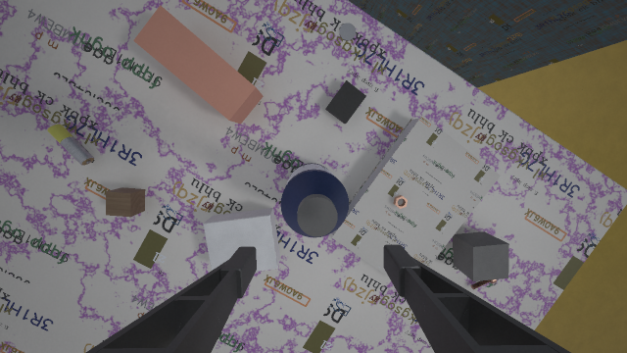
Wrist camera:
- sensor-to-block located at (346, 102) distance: 29.9 cm
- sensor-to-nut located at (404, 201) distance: 29.9 cm
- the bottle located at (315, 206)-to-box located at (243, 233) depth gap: 10.0 cm
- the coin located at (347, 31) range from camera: 30.2 cm
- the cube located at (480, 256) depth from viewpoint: 30.0 cm
